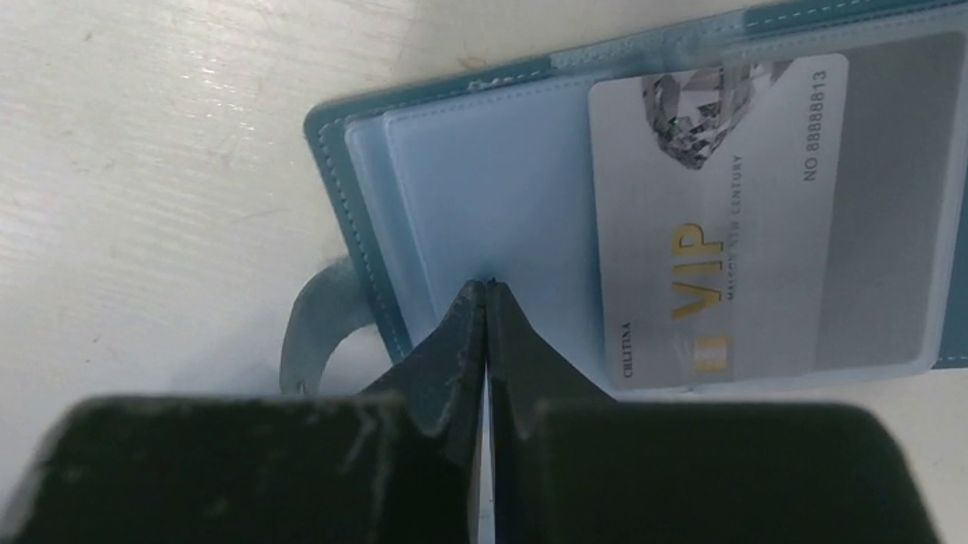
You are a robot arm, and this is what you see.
the pale credit card grip opening: 5 cm
the pale credit card observed depth: 13 cm
